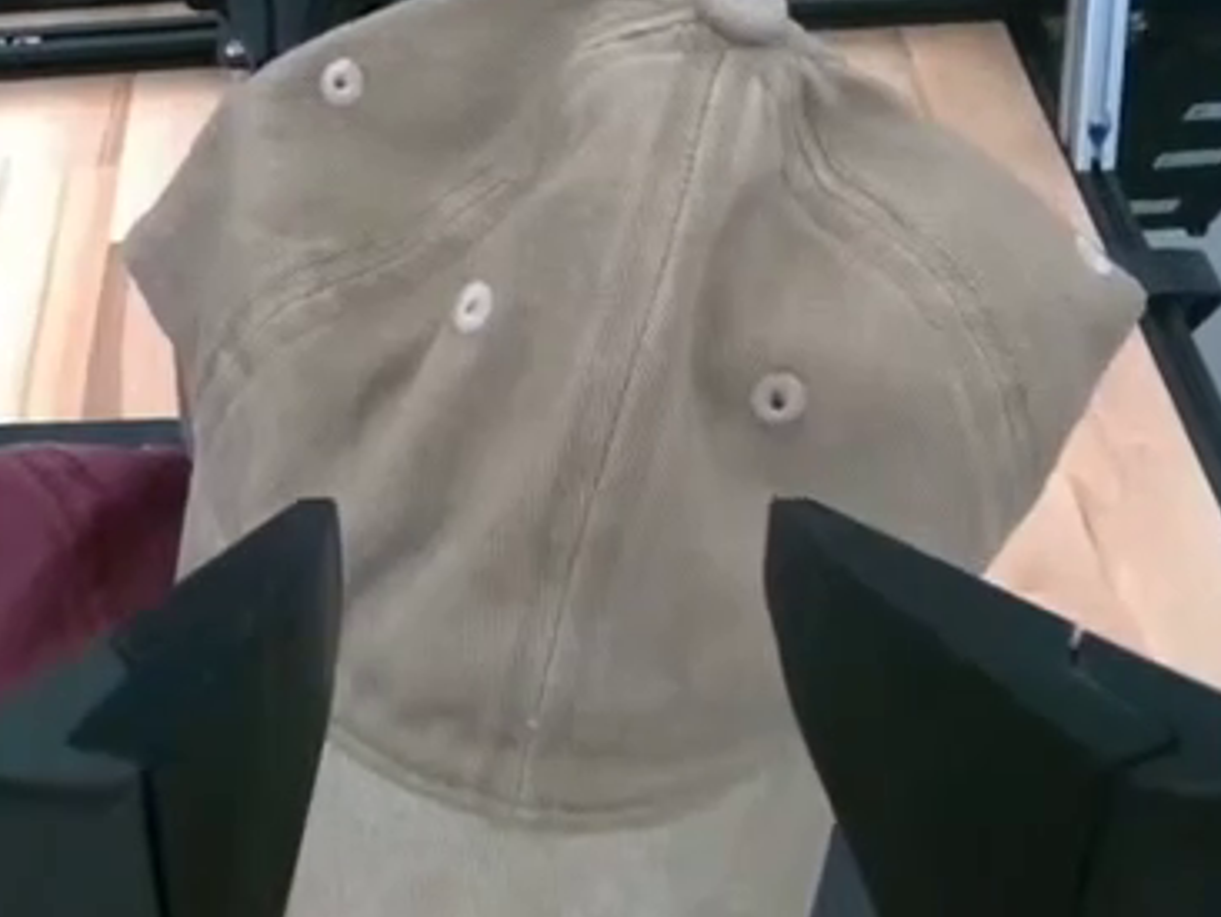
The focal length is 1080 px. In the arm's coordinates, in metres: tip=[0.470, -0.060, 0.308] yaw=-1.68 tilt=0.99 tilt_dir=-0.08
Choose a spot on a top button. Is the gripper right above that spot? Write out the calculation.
Top button: at (742, 5)
Where the gripper would land: (547, 793)
Error right in the picture ≈ 0.032 m
Error up in the picture ≈ 0.095 m
Picture right, in the arm's axes = (cos(yaw), sin(yaw)) = (cos(-1.68), sin(-1.68)) = (-0.109, -0.994)
Picture up, in the arm's axes = (-sin(yaw), cos(yaw)) = (0.994, -0.109)
Move = error right × picture right + error up × picture up = 0.032 × (-0.109, -0.994) + 0.095 × (0.994, -0.109) = (0.091, -0.042) m
New position = tip + move = (0.470, -0.060) + (0.091, -0.042) = (0.561, -0.102) m
Length of the move = √(0.091² + (-0.042)²) = 0.100 m
Lined up (within 0.02 m)? 0.100 ≥ 0.02, so no
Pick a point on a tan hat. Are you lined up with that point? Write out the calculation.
Tan hat: at (595, 285)
Where the gripper would land: (547, 793)
Error right in the picture ≈ 0.008 m
Error up in the picture ≈ 0.060 m
Picture right, in the arm's axes = (cos(yaw), sin(yaw)) = (cos(-1.68), sin(-1.68)) = (-0.109, -0.994)
Picture up, in the arm's axes = (-sin(yaw), cos(yaw)) = (0.994, -0.109)
Move = error right × picture right + error up × picture up = 0.008 × (-0.109, -0.994) + 0.060 × (0.994, -0.109) = (0.059, -0.014) m
New position = tip + move = (0.470, -0.060) + (0.059, -0.014) = (0.529, -0.074) m
Length of the move = √(0.059² + (-0.014)²) = 0.061 m
Lined up (within 0.02 m)? 0.061 ≥ 0.02, so no
